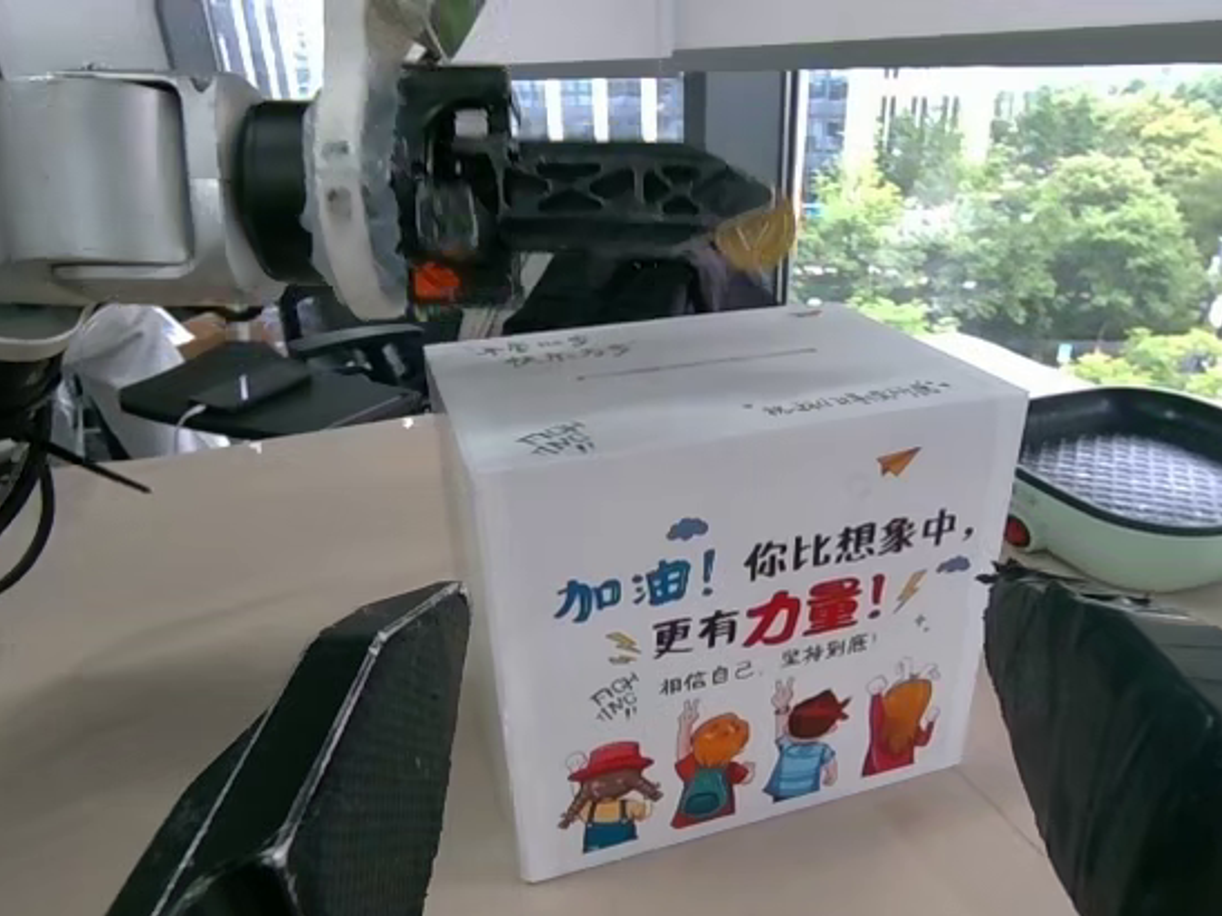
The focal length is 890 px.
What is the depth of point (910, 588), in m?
0.269
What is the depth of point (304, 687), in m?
0.072
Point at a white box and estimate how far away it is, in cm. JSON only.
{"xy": [731, 514], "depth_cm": 24.3}
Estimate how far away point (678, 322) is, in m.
0.344
